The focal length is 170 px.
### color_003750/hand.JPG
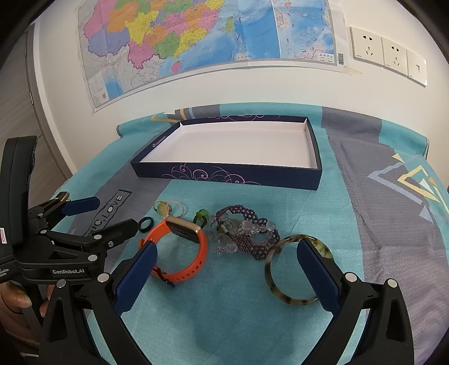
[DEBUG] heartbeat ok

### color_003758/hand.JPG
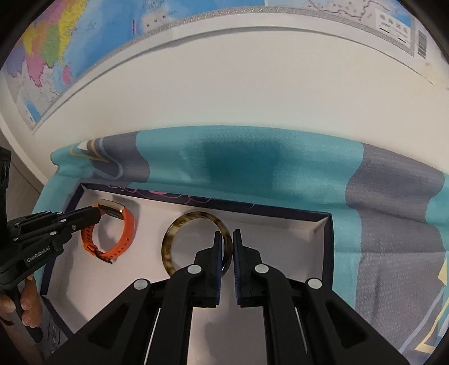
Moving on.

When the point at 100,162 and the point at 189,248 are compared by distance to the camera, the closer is the point at 189,248.
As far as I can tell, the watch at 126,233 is 5.5 inches from the camera.
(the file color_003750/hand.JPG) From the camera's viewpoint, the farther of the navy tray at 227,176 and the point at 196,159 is the point at 196,159.
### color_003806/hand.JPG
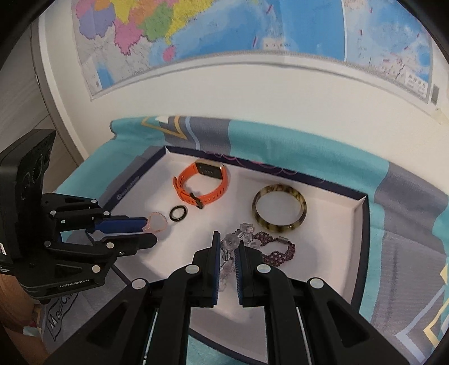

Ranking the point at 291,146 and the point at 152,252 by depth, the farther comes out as the point at 291,146.
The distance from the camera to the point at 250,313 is 4.8 inches.
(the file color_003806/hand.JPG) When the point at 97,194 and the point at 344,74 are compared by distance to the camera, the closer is the point at 344,74.
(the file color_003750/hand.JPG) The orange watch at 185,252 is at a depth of 6.3 inches.
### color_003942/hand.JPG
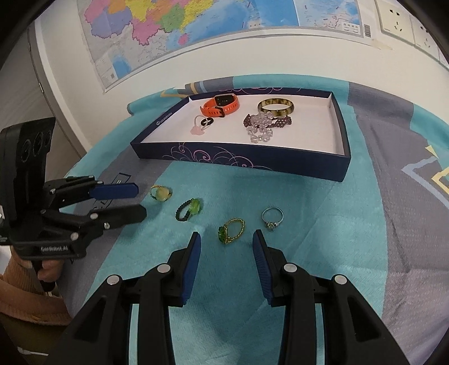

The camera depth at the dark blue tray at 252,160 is 6.6 inches.
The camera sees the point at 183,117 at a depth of 12.6 inches.
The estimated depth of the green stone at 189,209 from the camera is 6.0 inches.
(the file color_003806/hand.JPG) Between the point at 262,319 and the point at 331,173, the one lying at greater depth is the point at 331,173.
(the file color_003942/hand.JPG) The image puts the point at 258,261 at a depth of 4.0 inches.
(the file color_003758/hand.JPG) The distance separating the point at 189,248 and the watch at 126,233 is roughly 2.5 inches.
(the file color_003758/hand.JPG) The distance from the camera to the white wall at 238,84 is 5.0 inches.
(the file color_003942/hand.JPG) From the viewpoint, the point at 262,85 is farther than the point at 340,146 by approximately 6.0 inches.
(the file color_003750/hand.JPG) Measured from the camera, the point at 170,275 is 5.0 inches away.
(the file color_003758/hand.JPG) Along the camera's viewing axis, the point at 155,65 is 4.7 inches out.
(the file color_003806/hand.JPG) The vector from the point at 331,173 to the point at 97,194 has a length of 15.7 inches.
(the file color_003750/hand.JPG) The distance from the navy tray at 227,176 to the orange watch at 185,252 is 4.3 inches.
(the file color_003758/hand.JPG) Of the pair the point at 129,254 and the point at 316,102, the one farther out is the point at 129,254.
